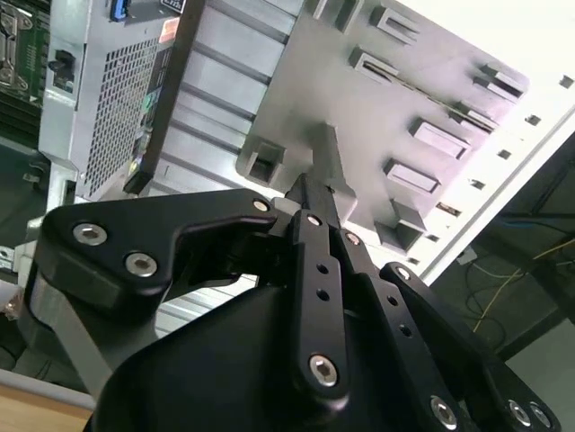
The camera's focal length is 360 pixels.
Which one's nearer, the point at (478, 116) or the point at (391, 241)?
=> The point at (478, 116)
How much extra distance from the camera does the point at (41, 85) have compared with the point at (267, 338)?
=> ~0.252 m
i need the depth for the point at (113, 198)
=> ~0.326 m
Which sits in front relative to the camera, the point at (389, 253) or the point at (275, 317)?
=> The point at (275, 317)
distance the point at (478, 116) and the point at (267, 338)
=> ~0.320 m
